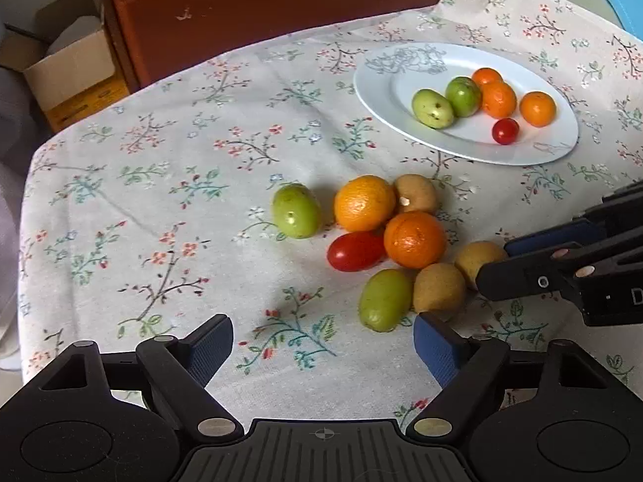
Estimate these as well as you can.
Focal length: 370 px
Prompt: Which half of the picture would contain the tan round fruit located at (x=477, y=254), right or left, after a flip that keeps the left and right edges where they are?
Response: right

Prompt: To find the tan round fruit located at (x=477, y=254) in a copy of this photo flipped top-to-bottom, should you look on the left or right?
Response: right

